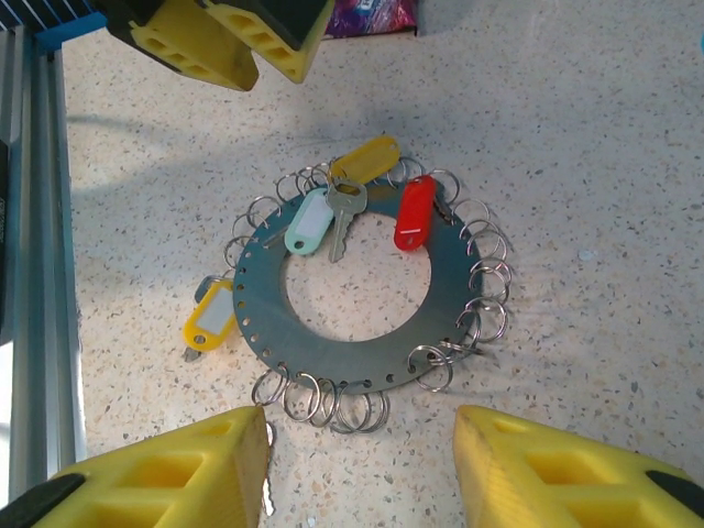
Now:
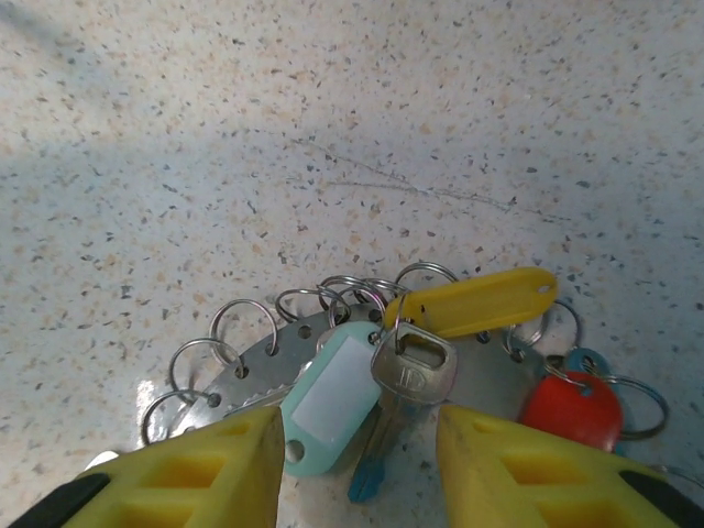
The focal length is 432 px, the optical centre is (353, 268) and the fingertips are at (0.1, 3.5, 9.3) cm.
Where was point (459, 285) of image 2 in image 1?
[353, 152]
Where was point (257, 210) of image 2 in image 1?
[257, 168]
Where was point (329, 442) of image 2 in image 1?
[314, 237]
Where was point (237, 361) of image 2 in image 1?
[262, 223]
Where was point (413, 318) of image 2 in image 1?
[340, 175]
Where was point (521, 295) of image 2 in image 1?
[384, 152]
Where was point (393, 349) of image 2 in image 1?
[335, 191]
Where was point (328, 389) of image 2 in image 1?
[309, 217]
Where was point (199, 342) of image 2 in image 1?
[242, 226]
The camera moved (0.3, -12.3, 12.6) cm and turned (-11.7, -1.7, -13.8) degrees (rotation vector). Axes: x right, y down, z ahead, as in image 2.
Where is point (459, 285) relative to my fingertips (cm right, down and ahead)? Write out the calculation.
Match in image 1: (353, 152)
Lens distortion: small
Corrected for the turn = (353, 152) rotated by (11.7, 1.7, 13.8) degrees = (407, 56)
Parallax in y = 56 - 285 = -229 px
Pixels from centre = 56 - 268 = -212 px
Depth = (focal length * move down - pixels from centre * move ahead) / parallax = (432 * (-12.3) - (-212) * 12.6) / (-229) = (-5313.6 - (-2671.2)) / (-229) = -2642.4 / (-229) = 11.5 cm
Right of the camera = (x - centre x) * depth / focal length = (459 - 353) * 11.5 / 432 = 2.8 cm
Down from the camera = (y - centre y) * depth / focal length = (285 - 268) * 11.5 / 432 = 0.5 cm
Offset = (right, down, depth) - fingertips = (2.8, 0.5, 11.5) - (0.1, 3.5, 9.3) = (2.7, -3.0, 2.2) cm
Between the fingers? no
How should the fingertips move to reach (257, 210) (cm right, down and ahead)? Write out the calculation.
Match in image 1: (257, 168)
Lens distortion: small
Corrected for the turn = (257, 168) rotated by (11.7, 1.7, 13.8) degrees = (303, 50)
Parallax in y = 50 - 210 = -160 px
Pixels from centre = 50 - 268 = -218 px
Depth = (focal length * move down - pixels from centre * move ahead) / parallax = (432 * (-12.3) - (-218) * 12.6) / (-160) = (-5313.6 - (-2746.8)) / (-160) = -2566.8 / (-160) = 16.0 cm
Right of the camera = (x - centre x) * depth / focal length = (257 - 353) * 16.0 / 432 = -3.6 cm
Down from the camera = (y - centre y) * depth / focal length = (210 - 268) * 16.0 / 432 = -2.1 cm
Offset = (right, down, depth) - fingertips = (-3.6, -2.1, 16.0) - (0.1, 3.5, 9.3) = (-3.7, -5.6, 6.7) cm
Between the fingers? no
